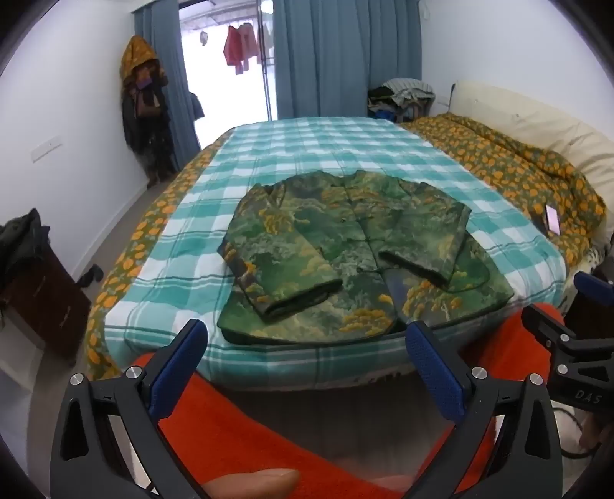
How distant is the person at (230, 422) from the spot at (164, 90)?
The distance is about 116.1 inches.
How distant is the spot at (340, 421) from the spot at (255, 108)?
The distance is about 131.8 inches.
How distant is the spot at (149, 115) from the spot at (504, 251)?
The distance is about 107.8 inches.
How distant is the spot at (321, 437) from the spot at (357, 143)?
The distance is about 52.7 inches.
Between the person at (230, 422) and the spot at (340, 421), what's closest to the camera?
The person at (230, 422) is the nearer one.
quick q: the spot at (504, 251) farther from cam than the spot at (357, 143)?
Nope.
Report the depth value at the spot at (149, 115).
Maybe 65.5 inches.
